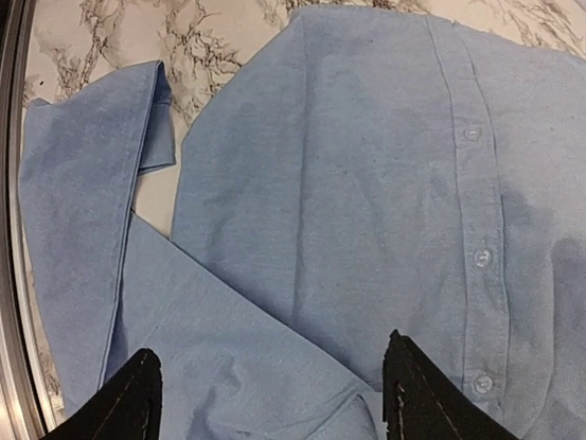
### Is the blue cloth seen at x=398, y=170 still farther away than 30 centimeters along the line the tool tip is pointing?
Nope.

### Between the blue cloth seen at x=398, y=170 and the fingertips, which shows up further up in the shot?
The blue cloth seen at x=398, y=170.

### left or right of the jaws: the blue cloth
right

